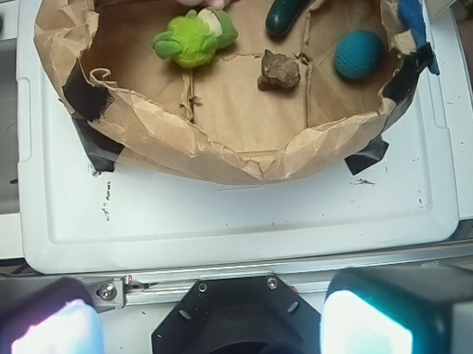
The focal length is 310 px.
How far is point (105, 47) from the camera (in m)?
0.295
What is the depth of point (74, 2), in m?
0.195
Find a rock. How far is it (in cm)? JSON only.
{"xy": [281, 72], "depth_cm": 25.8}
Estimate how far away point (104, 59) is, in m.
0.295
